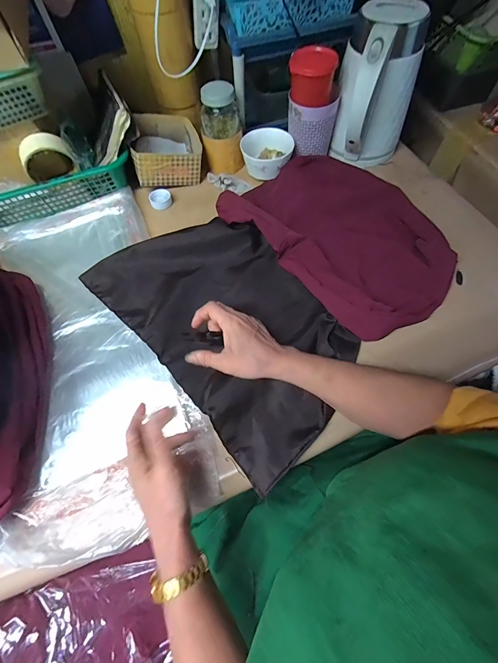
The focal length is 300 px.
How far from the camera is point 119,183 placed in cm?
58.4

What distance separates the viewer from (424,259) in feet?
1.59

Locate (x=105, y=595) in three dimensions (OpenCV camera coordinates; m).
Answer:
(-0.202, 0.372, 0.423)

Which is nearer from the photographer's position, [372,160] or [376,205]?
[376,205]

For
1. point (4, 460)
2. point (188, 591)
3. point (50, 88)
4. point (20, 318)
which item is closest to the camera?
point (188, 591)

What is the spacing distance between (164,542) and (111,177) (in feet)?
1.94

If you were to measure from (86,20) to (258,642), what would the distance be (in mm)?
910

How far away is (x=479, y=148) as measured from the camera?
2.267ft

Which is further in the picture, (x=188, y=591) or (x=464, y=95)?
(x=464, y=95)

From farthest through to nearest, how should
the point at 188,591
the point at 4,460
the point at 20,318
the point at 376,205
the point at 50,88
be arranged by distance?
the point at 50,88
the point at 376,205
the point at 20,318
the point at 4,460
the point at 188,591

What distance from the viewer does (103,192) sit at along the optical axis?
59.3 centimetres

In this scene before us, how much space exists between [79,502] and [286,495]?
0.25 metres

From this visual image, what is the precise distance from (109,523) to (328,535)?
0.27 metres

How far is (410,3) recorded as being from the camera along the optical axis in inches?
18.80

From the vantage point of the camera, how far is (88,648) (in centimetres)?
40.3

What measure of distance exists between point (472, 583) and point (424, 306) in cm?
36.8

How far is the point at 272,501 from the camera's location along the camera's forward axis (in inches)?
15.78

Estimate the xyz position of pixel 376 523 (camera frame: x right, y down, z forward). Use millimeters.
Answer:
(91, 137, 215)

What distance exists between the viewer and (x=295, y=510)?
36.4cm

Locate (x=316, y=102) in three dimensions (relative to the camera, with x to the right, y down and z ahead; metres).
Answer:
(0.119, -0.408, 0.537)

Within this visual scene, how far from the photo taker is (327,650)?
0.18 m

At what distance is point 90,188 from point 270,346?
478 millimetres

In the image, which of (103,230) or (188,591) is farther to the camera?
(103,230)
